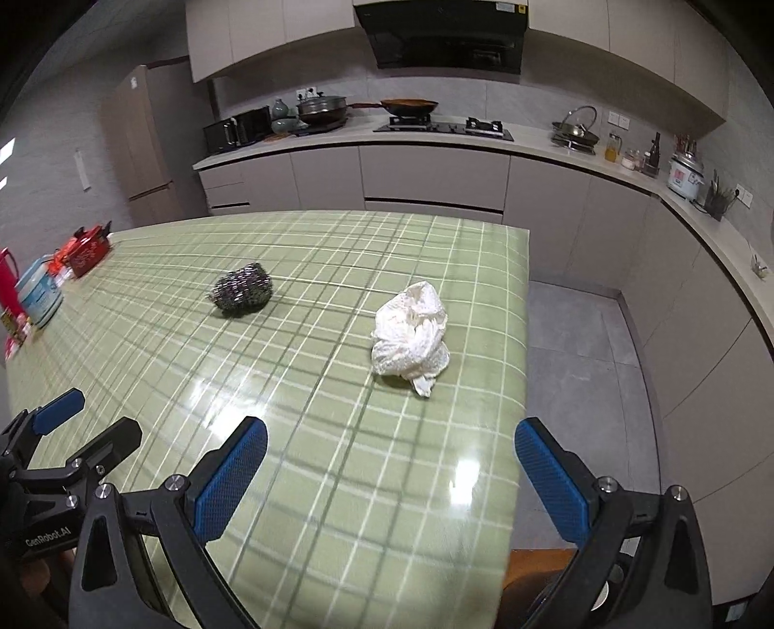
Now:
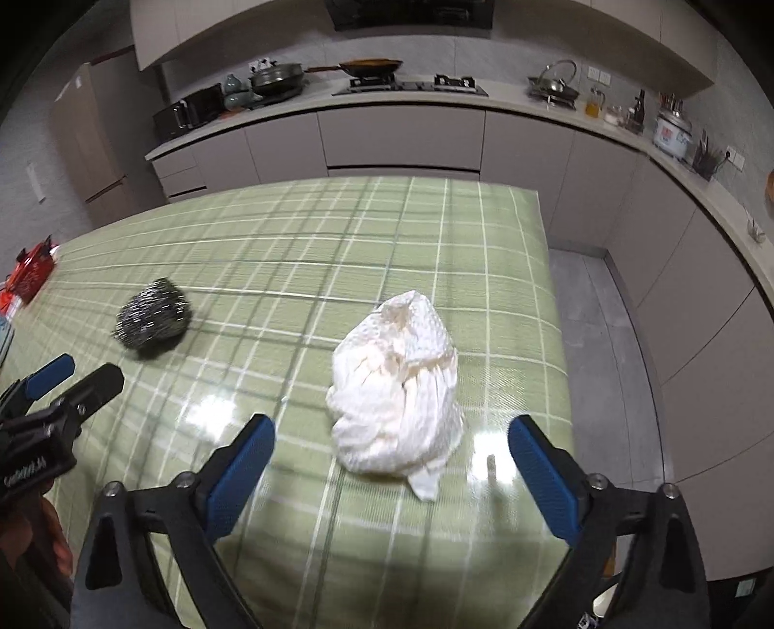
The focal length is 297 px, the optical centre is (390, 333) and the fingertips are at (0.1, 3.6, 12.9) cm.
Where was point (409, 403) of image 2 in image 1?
[417, 334]
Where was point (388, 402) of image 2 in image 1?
[405, 334]
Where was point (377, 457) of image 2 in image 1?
[396, 360]
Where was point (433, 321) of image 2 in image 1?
[434, 296]
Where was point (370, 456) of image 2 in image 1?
[392, 360]
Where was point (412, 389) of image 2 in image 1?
[419, 328]
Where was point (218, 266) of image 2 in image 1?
[291, 264]
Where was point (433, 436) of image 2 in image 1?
[429, 351]
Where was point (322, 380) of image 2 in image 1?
[366, 332]
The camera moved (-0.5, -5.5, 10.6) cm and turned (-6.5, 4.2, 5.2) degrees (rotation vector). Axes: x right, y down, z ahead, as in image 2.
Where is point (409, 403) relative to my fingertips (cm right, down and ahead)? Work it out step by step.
Same point in image 1: (417, 334)
Lens distortion: small
Corrected for the turn = (417, 334) rotated by (6.5, -4.2, -5.2) degrees = (394, 299)
Disparity in y = 299 − 403 = -104 px
Pixels from centre = 299 − 333 = -34 px
Depth = (focal length × move down − pixels from centre × move ahead) ÷ disparity = (297 × (-5.5) − (-34) × 10.6) ÷ (-104) = (-1633.5 − (-360.4)) ÷ (-104) = -1273.1 ÷ (-104) = 12.2 cm
Right of the camera = (x − centre x) × depth ÷ focal length = (409 − 390) × 12.2 ÷ 297 = 0.8 cm
Down from the camera = (y − centre y) × depth ÷ focal length = (403 − 333) × 12.2 ÷ 297 = 2.9 cm
From the fingertips = (right, down, depth) − fingertips = (0.8, 2.9, 12.2) − (0.1, 3.6, 12.9) = (0.7, -0.7, -0.7) cm
Between the fingers? yes
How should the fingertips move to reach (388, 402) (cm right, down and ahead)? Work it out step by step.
Same point in image 1: (405, 334)
Lens distortion: small
Corrected for the turn = (405, 334) rotated by (6.5, -4.2, -5.2) degrees = (382, 300)
Disparity in y = 300 − 402 = -102 px
Pixels from centre = 300 − 333 = -33 px
Depth = (focal length × move down − pixels from centre × move ahead) ÷ disparity = (297 × (-5.5) − (-33) × 10.6) ÷ (-102) = (-1633.5 − (-349.8)) ÷ (-102) = -1283.7 ÷ (-102) = 12.6 cm
Right of the camera = (x − centre x) × depth ÷ focal length = (388 − 390) × 12.6 ÷ 297 = -0.1 cm
Down from the camera = (y − centre y) × depth ÷ focal length = (402 − 333) × 12.6 ÷ 297 = 2.9 cm
From the fingertips = (right, down, depth) − fingertips = (-0.1, 2.9, 12.6) − (0.1, 3.6, 12.9) = (-0.2, -0.7, -0.3) cm
Between the fingers? yes
